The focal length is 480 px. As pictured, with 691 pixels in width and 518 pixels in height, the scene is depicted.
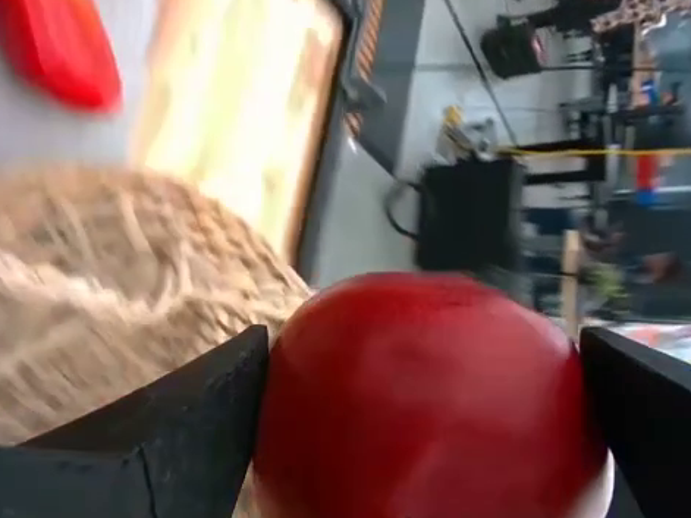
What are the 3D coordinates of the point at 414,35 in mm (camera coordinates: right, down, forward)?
(394, -1265, 2690)

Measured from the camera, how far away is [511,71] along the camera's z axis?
3672mm

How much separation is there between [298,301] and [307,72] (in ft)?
1.435

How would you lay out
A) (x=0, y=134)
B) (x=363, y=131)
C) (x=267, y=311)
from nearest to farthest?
(x=267, y=311), (x=0, y=134), (x=363, y=131)

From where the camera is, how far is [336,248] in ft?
6.858

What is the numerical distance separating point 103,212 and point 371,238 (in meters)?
2.093

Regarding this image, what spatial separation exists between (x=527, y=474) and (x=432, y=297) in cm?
3.5

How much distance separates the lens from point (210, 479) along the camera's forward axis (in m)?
0.078

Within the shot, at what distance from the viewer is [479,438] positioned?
79mm

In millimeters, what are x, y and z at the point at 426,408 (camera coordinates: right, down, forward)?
(14, 25, 80)

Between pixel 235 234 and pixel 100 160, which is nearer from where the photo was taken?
pixel 235 234

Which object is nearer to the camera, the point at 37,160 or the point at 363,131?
the point at 37,160

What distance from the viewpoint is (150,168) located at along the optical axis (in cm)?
44.3

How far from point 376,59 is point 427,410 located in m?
2.491

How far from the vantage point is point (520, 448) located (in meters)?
0.080

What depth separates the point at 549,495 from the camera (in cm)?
8.0

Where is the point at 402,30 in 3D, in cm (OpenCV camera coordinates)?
(31.3, -123.9, 257.2)

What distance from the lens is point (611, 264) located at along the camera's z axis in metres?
2.644

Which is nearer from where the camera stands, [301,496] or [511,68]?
[301,496]

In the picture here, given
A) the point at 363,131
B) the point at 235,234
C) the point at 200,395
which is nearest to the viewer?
the point at 200,395

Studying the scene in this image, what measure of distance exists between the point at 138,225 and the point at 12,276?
8.7 centimetres

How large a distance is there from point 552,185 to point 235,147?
3.006 metres

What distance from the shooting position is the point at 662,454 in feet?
0.250
